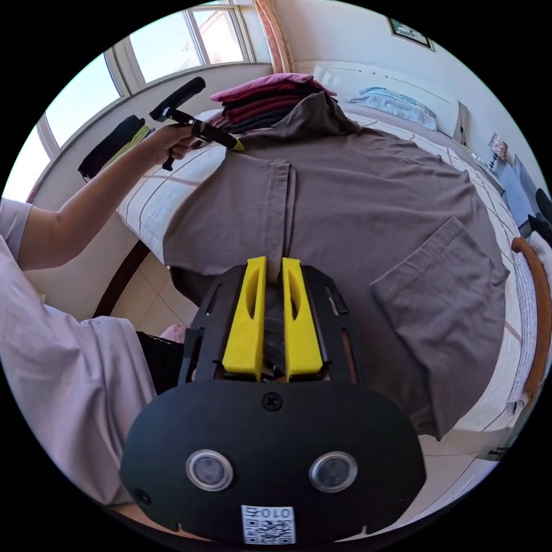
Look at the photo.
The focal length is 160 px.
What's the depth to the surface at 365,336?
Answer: 14.4 cm.
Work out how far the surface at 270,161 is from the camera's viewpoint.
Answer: 26.8 cm.
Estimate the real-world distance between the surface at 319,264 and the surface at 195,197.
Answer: 25.2 cm.
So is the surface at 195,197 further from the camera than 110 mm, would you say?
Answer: Yes.
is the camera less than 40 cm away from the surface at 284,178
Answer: Yes.
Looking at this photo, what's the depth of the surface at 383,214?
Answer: 17.6 cm.
